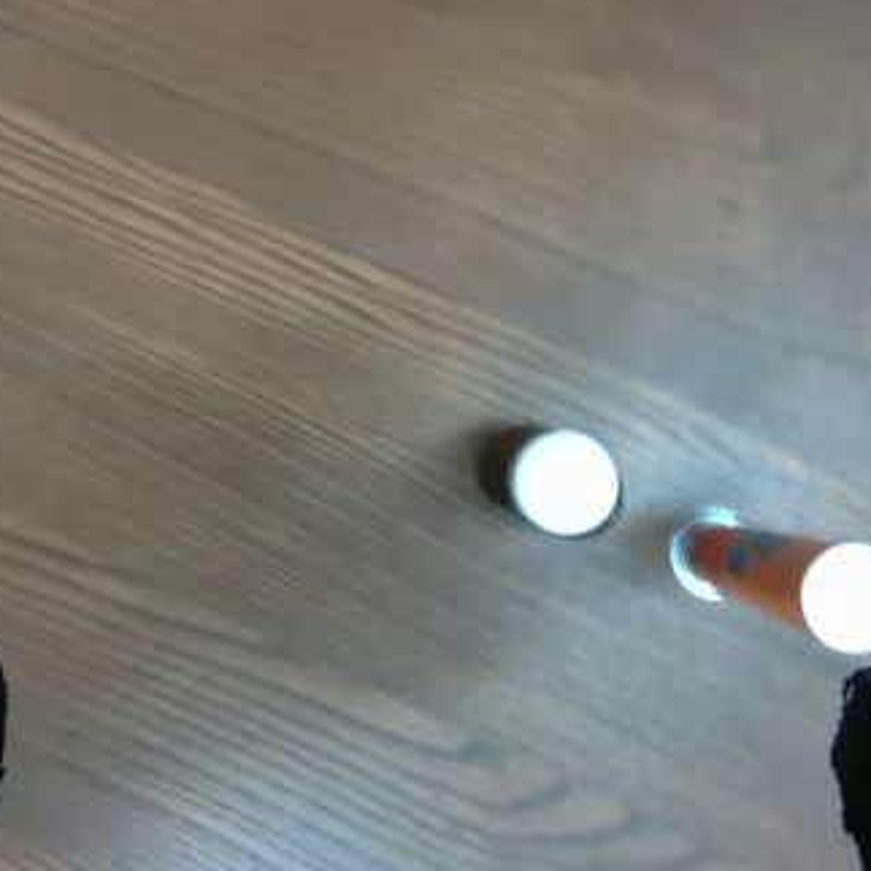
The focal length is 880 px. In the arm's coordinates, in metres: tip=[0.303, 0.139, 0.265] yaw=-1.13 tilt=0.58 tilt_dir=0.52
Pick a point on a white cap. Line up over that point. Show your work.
White cap: pixel (856, 585)
Where the gripper would land: (447, 545)
Gap right in the picture ~ 0.107 m
Gap up in the picture ~ -0.002 m
Picture right, in the arm's axes = (cos(yaw), sin(yaw)) = (cos(-1.13), sin(-1.13)) = (0.427, -0.904)
Picture up, in the arm's axes = (-sin(yaw), cos(yaw)) = (0.904, 0.427)
Move = gap right * picture right + gap up * picture up = 0.107 * (0.427, -0.904) + (-0.002) * (0.904, 0.427) = (0.044, -0.098) m
Target = tip + move = (0.303, 0.139) + (0.044, -0.098) = (0.347, 0.041) m
Distance to move = sqrt(0.044**2 + (-0.098)**2) = 0.107 m
Lined up already (within 0.02 m)? 0.107 >= 0.02, so no
